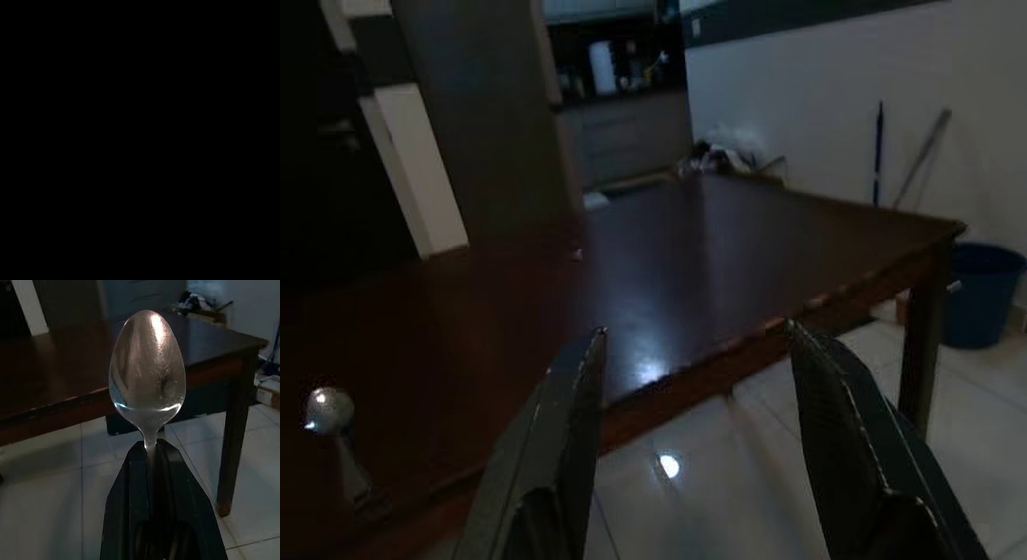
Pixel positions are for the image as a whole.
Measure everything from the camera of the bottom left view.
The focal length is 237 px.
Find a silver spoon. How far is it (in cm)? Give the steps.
Pixel: (147, 367)
Edges: (108, 383), (185, 383)
Size in pixels = 185 - 108 = 77 px
Physical size ≈ 3.9 cm
Depth = focal length * physical size / size in pixels = 237 * 3.9 / 77 = 12.0 cm
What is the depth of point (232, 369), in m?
0.50
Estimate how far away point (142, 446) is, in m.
0.10
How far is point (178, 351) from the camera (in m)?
0.12
